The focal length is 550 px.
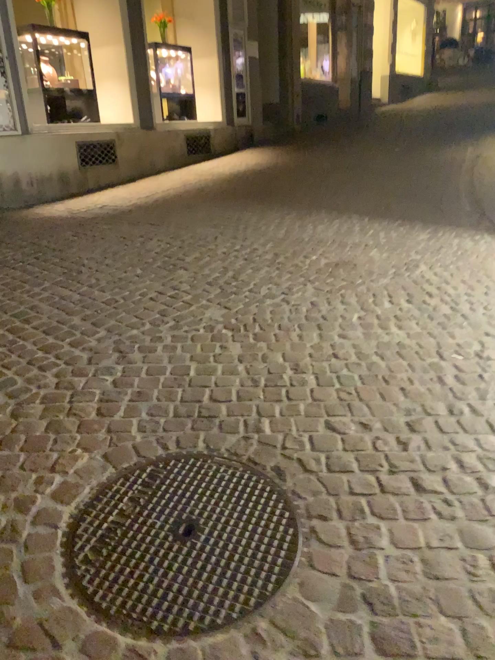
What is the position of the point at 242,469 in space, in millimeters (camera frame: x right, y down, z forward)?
(-14, 510, 1911)

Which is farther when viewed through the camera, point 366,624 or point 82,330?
point 82,330

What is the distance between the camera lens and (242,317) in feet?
9.77

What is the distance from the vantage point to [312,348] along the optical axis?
266 centimetres

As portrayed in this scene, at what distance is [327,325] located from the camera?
2.90 meters

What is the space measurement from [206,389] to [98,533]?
827mm

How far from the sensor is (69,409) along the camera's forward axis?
218 centimetres

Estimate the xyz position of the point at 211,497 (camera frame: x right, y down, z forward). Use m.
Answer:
(-0.11, 0.57, 1.79)

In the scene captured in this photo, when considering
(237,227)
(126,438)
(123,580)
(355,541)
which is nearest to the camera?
(123,580)

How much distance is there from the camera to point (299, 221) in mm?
4773

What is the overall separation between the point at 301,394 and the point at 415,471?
1.91 feet

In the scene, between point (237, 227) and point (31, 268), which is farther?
point (237, 227)

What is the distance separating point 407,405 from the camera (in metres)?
2.24

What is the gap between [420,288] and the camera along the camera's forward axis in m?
3.38

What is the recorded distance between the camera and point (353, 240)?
431cm

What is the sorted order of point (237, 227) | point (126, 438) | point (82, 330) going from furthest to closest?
point (237, 227) → point (82, 330) → point (126, 438)

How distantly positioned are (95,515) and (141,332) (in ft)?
4.05

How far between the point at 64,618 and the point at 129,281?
92.9 inches

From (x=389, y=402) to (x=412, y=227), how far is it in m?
2.77

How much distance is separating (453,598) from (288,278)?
7.64 ft

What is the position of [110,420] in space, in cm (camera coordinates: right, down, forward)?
(-53, 38, 213)

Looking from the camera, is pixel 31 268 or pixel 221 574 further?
pixel 31 268

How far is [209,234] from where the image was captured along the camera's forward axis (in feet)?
14.5
